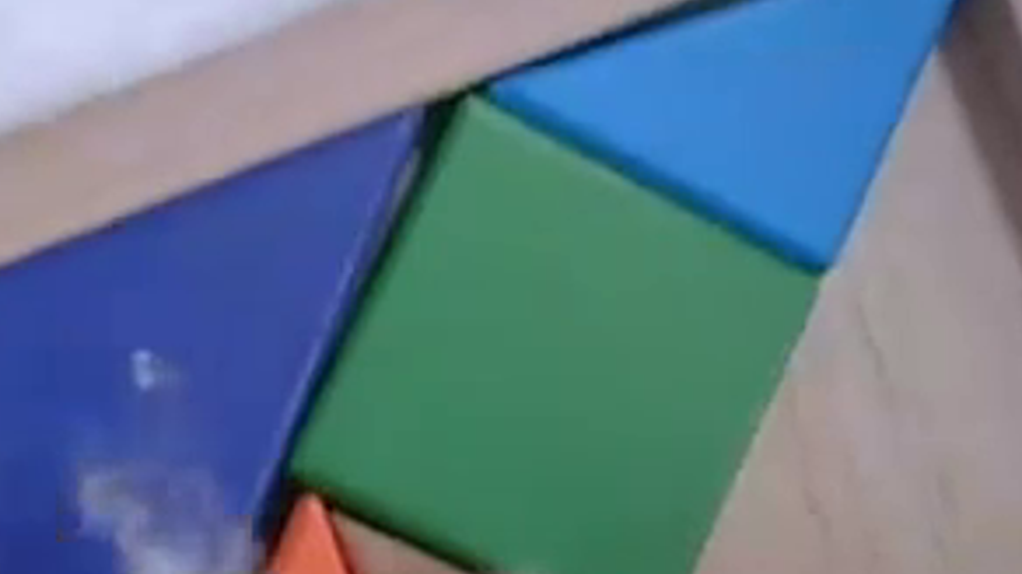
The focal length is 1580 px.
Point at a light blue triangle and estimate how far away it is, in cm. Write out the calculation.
Position in the image: (761, 106)
Edge pixels: (731, 3), (813, 268)
Span in the image = sqrt((813 - 731)^2 + (268 - 3)^2) = 277 px
Physical span: about 2.4 cm
Depth = focal length * physical span / span in the image = 1580 * 2.4 / 277 = 13.7 cm
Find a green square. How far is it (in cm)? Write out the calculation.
Position in the image: (551, 386)
Edge pixels: (466, 562), (646, 190)
Span in the image = sqrt((646 - 466)^2 + (562 - 190)^2) = 413 px
Physical span: about 3.5 cm
Depth = focal length * physical span / span in the image = 1580 * 3.5 / 413 = 13.4 cm
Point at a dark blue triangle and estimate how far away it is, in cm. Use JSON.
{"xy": [152, 351], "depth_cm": 13.1}
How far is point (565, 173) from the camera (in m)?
0.133
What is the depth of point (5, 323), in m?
0.130
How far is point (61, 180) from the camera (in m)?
0.131
